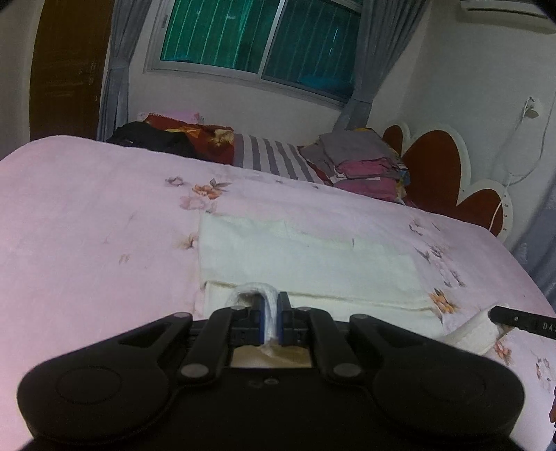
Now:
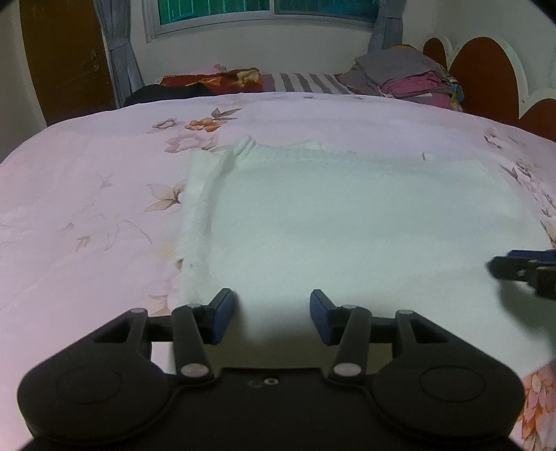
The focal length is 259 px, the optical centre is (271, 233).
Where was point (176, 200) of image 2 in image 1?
[191, 245]
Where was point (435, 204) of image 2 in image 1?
[356, 273]
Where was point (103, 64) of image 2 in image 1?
[97, 79]
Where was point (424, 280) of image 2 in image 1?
[342, 314]
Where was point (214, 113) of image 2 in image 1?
[211, 182]
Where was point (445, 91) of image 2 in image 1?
[393, 176]
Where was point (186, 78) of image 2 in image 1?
[169, 122]
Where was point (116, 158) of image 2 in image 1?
[138, 198]
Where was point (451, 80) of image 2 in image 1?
[401, 166]
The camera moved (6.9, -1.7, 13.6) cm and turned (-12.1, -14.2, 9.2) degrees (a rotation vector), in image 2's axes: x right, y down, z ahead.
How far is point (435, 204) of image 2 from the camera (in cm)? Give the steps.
Match in image 1: (356, 273)
Lens distortion: too large to triangulate
Estimated depth ≈ 22.5 cm
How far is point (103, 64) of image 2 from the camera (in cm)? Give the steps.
Match in image 1: (97, 79)
Lens distortion: too large to triangulate
Estimated depth ≈ 131.7 cm
